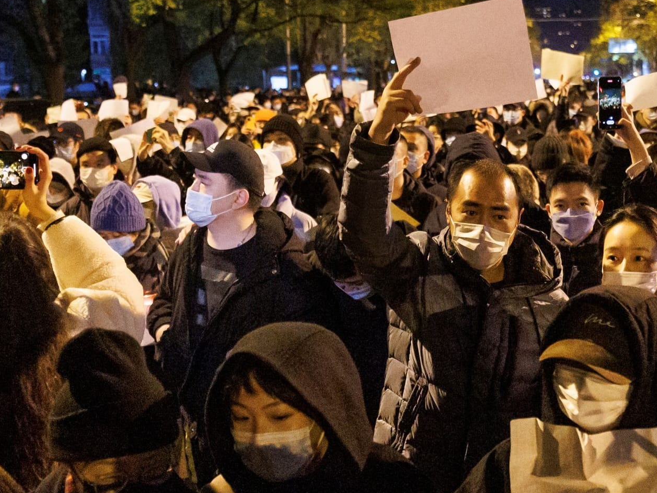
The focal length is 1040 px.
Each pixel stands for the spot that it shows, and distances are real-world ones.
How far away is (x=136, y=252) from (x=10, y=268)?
2822 mm

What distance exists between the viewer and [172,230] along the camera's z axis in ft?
25.5

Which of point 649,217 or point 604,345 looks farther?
point 649,217

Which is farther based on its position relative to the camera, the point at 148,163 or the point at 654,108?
the point at 654,108

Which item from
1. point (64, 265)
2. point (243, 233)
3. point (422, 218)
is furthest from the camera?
point (422, 218)

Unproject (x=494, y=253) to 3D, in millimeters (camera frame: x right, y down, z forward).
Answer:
(548, 23, 3441)

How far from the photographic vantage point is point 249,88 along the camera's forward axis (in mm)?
66424

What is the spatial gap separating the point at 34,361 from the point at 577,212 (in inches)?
132

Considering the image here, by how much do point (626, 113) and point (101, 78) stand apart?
6392cm

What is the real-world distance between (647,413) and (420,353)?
1.04 metres

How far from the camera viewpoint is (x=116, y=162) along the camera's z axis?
8.33 meters

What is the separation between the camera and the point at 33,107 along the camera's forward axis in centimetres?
3274

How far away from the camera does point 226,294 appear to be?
14.3 ft

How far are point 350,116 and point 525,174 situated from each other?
13.9m

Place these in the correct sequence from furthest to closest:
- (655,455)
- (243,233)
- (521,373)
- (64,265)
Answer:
1. (243,233)
2. (64,265)
3. (521,373)
4. (655,455)

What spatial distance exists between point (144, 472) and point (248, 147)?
2.70m

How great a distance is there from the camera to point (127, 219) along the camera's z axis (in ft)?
19.4

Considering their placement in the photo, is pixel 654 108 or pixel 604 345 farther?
pixel 654 108

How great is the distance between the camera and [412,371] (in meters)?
3.42

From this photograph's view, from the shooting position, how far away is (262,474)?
2.51 m

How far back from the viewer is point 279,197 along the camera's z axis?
698 centimetres

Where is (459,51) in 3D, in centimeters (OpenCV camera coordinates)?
(41, -61, 328)

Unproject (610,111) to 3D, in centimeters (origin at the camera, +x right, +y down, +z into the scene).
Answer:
(151, -72, 558)
